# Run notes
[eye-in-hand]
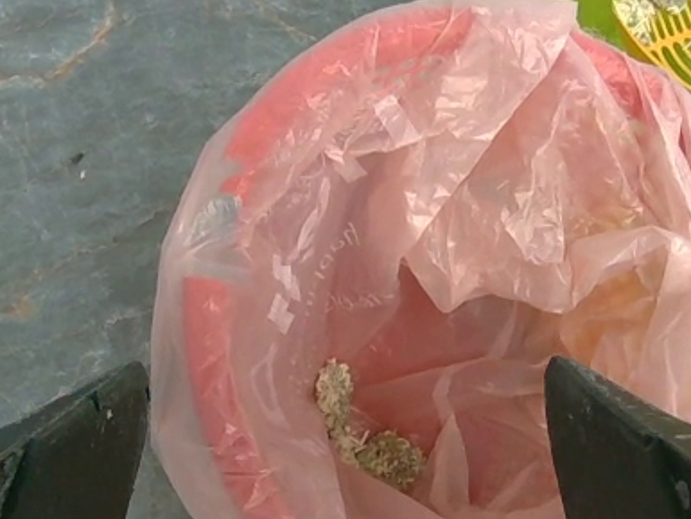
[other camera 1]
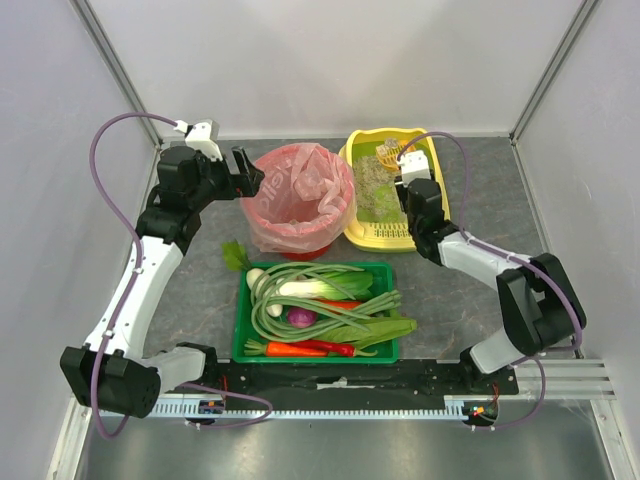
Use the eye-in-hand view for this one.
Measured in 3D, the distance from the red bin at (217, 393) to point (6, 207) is 28 centimeters.
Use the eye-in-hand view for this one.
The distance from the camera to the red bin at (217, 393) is 20 centimeters.
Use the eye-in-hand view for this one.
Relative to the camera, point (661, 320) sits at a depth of 29 centimeters.
